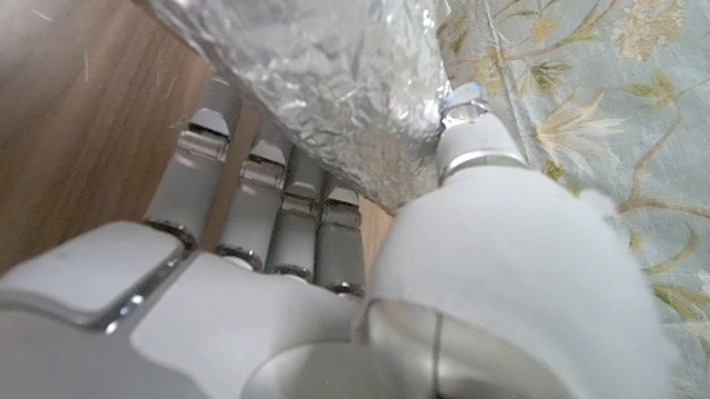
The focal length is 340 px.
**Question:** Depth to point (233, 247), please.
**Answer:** 9.9 centimetres

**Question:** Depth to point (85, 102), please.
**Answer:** 15.0 centimetres

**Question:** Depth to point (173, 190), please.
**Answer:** 9.6 centimetres

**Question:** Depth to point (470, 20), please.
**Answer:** 69.8 centimetres

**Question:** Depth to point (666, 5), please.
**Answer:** 50.1 centimetres

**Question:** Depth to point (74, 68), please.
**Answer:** 14.9 centimetres

